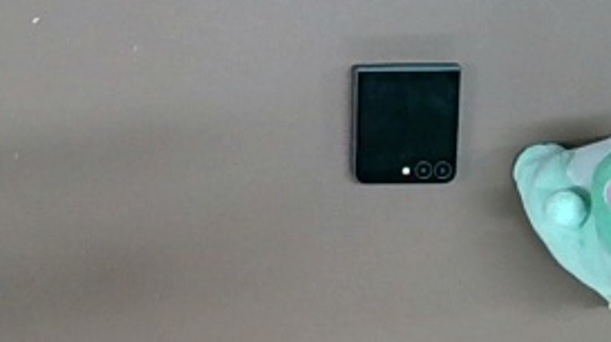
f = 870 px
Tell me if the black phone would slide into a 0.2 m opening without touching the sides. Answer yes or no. Yes
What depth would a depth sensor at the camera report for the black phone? Roughly 0.597 m
